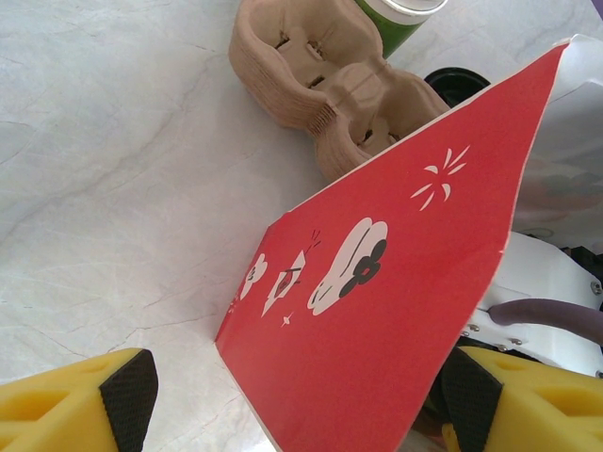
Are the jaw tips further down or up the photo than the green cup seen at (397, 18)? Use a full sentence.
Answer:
The jaw tips are further down in the photo.
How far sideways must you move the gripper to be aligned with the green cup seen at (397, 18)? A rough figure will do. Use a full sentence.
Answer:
Lining my fingers up with the green cup seen at (397, 18) takes a sideways move of 0.08 metres to the right.
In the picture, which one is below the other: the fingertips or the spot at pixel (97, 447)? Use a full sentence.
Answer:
The spot at pixel (97, 447) appears below the fingertips in the picture.
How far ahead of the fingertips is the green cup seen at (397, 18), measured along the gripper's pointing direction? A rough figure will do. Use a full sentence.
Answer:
Measured along the approach axis, the fingertips are short of the green cup seen at (397, 18) by 0.27 metres.
